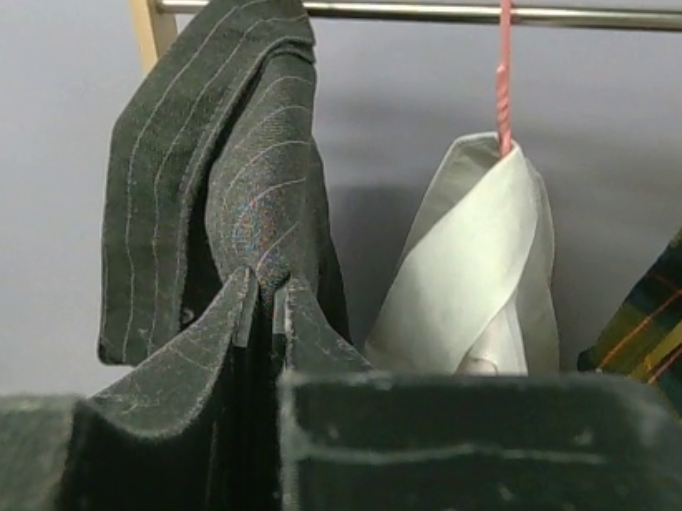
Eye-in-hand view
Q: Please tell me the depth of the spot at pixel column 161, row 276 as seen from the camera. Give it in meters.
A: Close to 0.205 meters.
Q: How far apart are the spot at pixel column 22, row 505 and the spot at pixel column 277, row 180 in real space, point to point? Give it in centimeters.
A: Best guess: 14.5 centimeters.
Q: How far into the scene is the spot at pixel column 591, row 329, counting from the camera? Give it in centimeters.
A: 59.4 centimeters from the camera.
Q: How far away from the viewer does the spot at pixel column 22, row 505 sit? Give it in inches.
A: Close to 1.2 inches.
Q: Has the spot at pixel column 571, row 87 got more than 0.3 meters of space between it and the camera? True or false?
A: true
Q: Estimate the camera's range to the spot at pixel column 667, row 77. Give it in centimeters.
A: The spot at pixel column 667, row 77 sits about 45.0 centimeters away.
